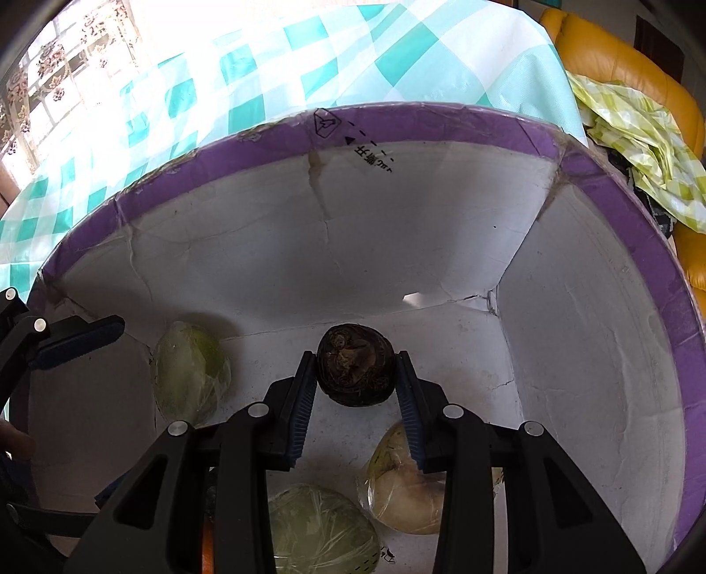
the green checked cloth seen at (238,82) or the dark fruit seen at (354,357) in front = the dark fruit
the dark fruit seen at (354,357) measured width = 32 mm
